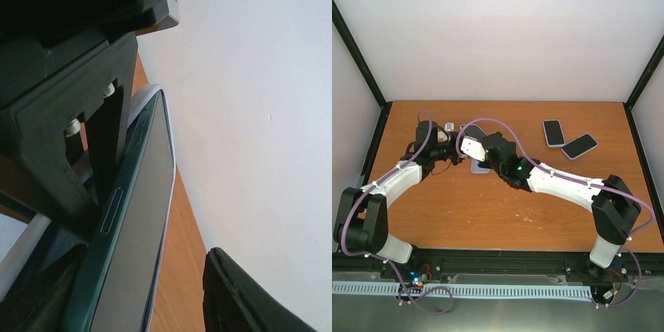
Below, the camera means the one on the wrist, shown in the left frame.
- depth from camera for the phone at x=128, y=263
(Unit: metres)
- 0.094 m
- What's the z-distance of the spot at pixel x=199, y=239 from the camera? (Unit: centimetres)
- 54.0 cm
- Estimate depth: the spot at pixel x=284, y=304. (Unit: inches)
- 19.4 in
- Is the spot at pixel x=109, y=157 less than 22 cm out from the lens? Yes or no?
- yes
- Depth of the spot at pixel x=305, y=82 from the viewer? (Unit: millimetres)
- 418 mm
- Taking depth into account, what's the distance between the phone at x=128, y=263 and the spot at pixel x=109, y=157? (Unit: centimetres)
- 3.9 cm
